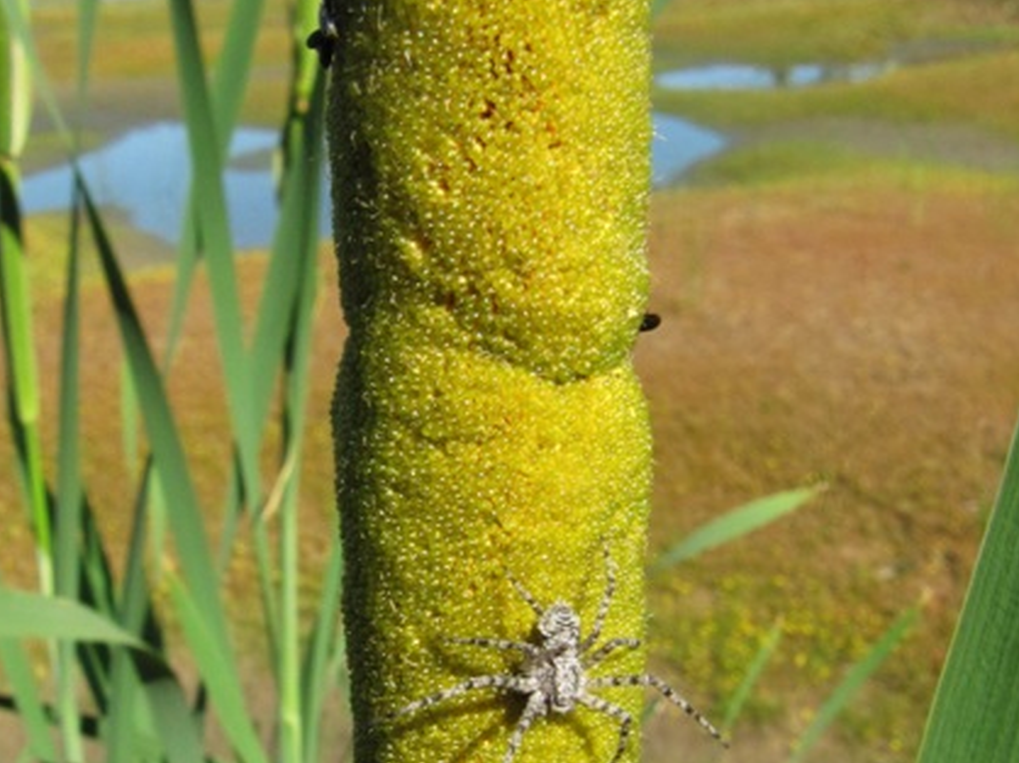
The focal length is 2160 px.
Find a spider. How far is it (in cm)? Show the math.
Pixel: (557, 678)
Edges: (396, 717), (639, 647)
Size in pixels = √((639 − 396)² + (717 − 647)²) = 253 px
Actual size ≈ 2.0 cm
Depth = focal length × actual size ÷ size in pixels = 2160 × 2.0 ÷ 253 = 17.1 cm
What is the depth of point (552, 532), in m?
0.172
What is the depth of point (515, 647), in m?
0.172
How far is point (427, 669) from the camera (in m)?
0.174
